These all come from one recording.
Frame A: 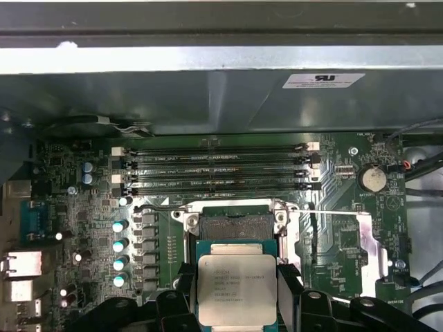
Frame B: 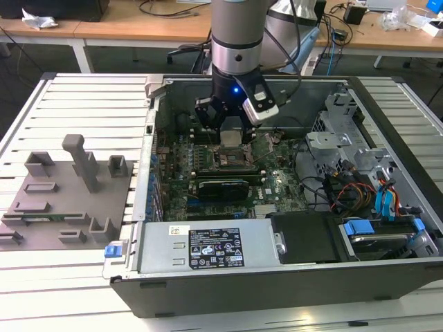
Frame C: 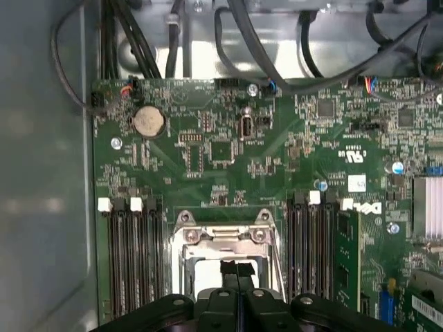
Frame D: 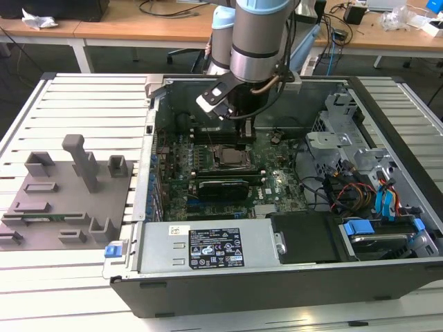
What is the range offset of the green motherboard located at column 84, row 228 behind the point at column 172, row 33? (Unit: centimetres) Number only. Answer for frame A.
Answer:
14
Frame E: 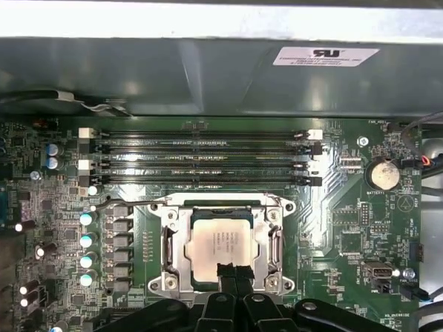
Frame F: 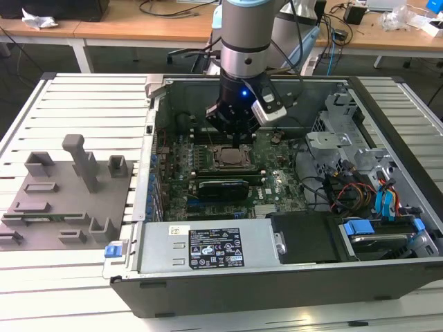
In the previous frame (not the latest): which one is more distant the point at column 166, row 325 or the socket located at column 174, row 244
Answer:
socket located at column 174, row 244
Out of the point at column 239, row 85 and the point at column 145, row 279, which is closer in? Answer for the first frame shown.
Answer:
point at column 239, row 85
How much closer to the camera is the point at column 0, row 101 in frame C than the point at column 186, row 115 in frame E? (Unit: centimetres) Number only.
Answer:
9
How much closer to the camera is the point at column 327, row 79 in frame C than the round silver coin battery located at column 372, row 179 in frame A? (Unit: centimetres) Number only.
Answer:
3
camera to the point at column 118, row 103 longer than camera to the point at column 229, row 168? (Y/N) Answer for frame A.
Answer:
N
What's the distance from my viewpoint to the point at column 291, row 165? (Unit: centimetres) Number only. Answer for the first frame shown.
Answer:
22
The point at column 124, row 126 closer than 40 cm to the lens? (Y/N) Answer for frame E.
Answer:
Y
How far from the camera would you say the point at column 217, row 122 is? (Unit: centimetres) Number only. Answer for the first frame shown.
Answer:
19
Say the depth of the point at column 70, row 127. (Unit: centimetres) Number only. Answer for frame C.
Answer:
17
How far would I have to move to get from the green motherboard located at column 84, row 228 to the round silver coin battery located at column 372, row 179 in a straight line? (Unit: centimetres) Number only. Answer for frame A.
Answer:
24
